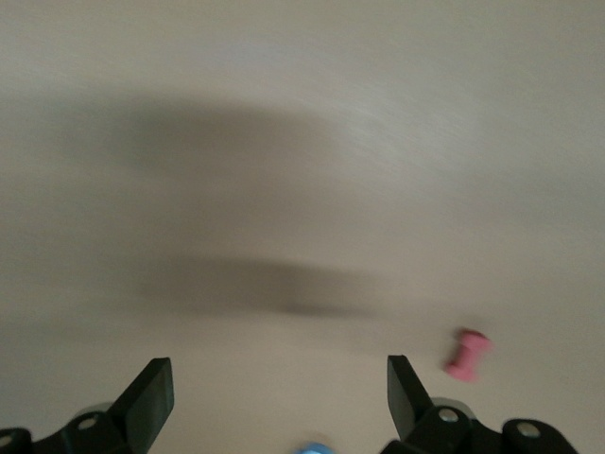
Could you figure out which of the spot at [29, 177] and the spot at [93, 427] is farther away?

The spot at [29, 177]

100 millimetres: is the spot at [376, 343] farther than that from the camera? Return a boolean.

True

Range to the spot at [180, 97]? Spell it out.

One hundred eighty-nine millimetres

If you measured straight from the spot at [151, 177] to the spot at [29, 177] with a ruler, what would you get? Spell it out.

Sixty-six millimetres

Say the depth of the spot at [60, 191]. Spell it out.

Two hundred millimetres

